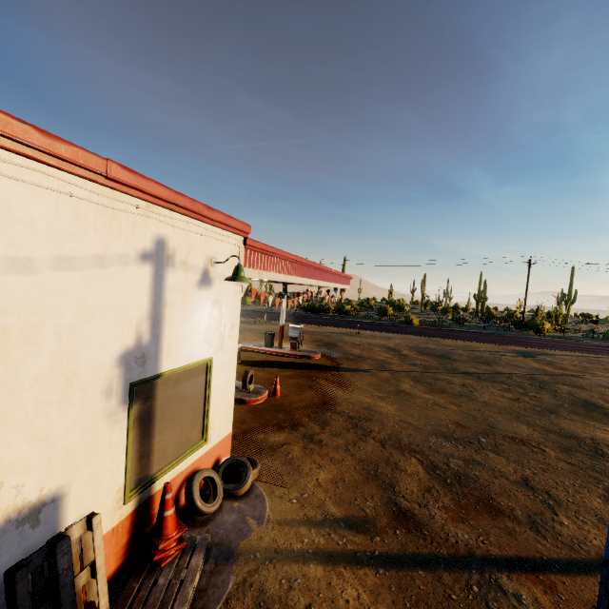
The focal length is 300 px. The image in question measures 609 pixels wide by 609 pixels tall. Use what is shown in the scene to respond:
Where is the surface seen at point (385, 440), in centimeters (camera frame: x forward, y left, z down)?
(813, -217, 362)

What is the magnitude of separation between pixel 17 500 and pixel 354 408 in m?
8.71

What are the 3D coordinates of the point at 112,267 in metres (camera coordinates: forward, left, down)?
(3.42, 2.15, -0.41)

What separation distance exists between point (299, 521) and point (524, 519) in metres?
4.15

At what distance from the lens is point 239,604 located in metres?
3.71

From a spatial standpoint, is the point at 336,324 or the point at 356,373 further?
the point at 336,324

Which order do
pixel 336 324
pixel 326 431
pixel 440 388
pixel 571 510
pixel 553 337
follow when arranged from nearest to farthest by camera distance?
1. pixel 571 510
2. pixel 326 431
3. pixel 440 388
4. pixel 336 324
5. pixel 553 337

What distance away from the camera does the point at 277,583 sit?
396 centimetres

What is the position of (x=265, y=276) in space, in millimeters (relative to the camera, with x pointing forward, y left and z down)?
(7195, 933, -663)

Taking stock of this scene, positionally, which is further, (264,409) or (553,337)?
(553,337)

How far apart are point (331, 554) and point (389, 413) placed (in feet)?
19.6

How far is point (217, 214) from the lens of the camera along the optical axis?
5047 millimetres

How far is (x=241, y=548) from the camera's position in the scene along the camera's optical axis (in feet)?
14.7

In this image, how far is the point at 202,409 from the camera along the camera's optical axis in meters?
5.39

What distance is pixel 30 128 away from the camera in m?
2.51

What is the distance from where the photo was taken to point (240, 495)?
5559 mm

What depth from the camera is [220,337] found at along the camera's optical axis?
222 inches

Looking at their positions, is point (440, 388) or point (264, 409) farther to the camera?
point (440, 388)

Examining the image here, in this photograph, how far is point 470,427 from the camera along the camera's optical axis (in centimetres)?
925

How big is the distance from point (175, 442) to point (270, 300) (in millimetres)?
4491

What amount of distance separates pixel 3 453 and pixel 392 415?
9.33 meters

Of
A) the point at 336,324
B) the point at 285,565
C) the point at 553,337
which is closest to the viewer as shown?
the point at 285,565

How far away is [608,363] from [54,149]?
27539mm
